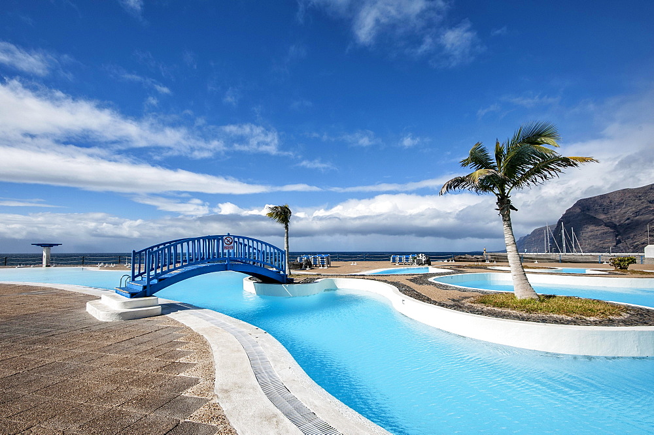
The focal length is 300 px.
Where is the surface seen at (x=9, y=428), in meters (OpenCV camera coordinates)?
(-3.20, 2.13, 3.00)

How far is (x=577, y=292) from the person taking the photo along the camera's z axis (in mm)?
14570

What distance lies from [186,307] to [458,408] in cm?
819

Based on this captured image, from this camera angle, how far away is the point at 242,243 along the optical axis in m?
13.8

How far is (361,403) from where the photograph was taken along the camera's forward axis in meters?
4.88

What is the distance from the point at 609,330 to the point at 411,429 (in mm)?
5713

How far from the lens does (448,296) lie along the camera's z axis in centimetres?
1155

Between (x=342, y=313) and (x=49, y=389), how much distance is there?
8.64 meters

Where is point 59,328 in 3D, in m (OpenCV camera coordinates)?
(-6.11, 2.53, 6.79)

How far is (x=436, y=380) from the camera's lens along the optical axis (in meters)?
5.76

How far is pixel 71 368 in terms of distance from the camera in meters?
4.52

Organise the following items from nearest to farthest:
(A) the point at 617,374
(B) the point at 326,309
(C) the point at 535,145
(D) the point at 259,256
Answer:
(A) the point at 617,374 < (C) the point at 535,145 < (B) the point at 326,309 < (D) the point at 259,256

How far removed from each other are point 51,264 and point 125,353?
35.3 meters

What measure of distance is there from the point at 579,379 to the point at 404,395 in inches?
139

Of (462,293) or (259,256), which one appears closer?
(462,293)

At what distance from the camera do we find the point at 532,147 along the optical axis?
9078mm

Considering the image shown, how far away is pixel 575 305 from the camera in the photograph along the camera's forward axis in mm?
8727

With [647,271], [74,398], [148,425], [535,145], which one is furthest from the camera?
[647,271]

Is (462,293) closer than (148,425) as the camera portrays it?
No

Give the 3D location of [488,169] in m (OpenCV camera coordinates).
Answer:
(5.26, -1.57, 9.73)

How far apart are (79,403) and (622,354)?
33.0 feet

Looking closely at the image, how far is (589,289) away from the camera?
50.7 feet

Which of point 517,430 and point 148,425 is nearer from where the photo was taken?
point 148,425
